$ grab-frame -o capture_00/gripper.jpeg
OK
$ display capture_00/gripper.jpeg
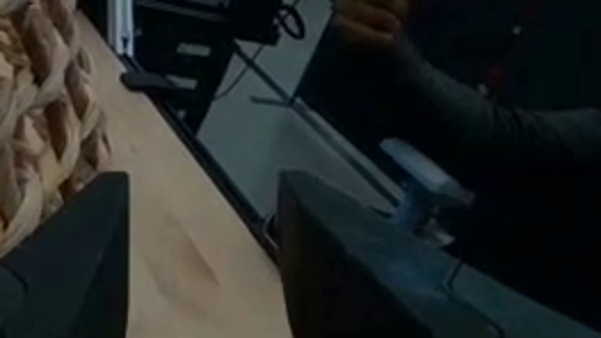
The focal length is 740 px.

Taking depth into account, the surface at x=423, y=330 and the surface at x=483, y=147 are 74.6 cm apart.
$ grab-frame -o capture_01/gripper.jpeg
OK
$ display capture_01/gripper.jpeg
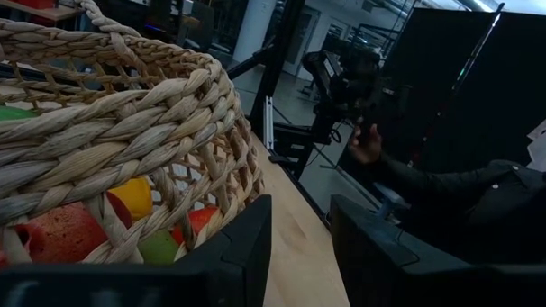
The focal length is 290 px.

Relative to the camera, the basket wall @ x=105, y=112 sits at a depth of 8.9 cm.
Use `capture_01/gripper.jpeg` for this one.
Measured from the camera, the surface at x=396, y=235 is 7.2 cm away.
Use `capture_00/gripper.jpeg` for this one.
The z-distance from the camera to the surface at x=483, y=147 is 79.5 cm.
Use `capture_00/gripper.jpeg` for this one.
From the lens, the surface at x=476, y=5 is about 298.7 cm away.
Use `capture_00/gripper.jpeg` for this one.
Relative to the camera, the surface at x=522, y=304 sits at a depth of 7.4 cm.
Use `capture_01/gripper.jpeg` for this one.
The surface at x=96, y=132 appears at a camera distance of 8.7 cm.
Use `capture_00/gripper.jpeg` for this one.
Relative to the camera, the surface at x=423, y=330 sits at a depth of 6.9 cm.
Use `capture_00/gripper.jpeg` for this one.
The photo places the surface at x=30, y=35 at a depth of 13.2 cm.
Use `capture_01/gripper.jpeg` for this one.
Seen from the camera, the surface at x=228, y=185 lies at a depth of 13.9 cm.
